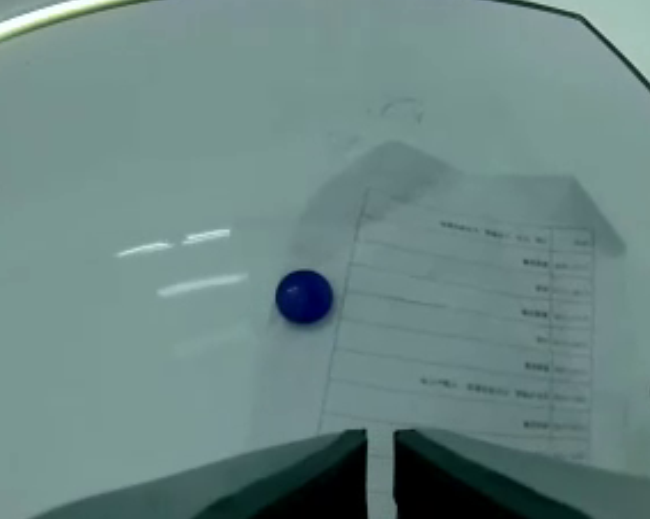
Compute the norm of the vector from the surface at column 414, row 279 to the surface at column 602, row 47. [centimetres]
55.2 cm

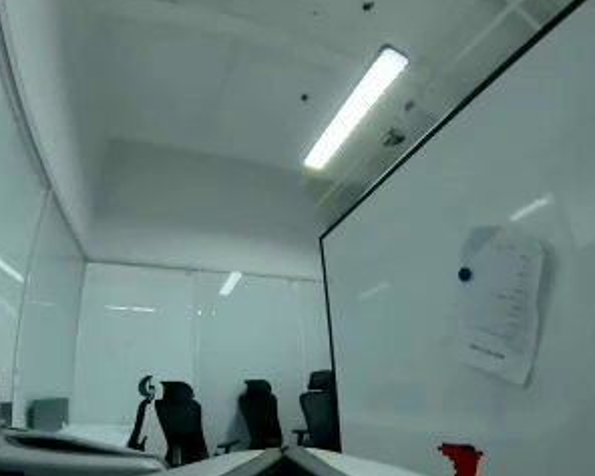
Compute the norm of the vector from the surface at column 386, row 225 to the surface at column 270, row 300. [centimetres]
254.7 cm

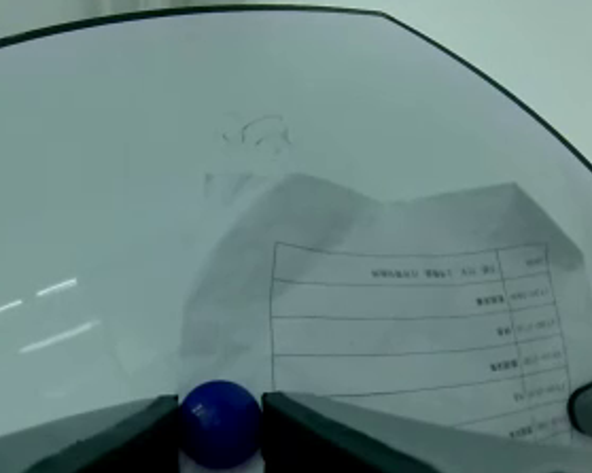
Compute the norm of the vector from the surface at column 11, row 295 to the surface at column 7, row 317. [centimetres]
1.0 cm

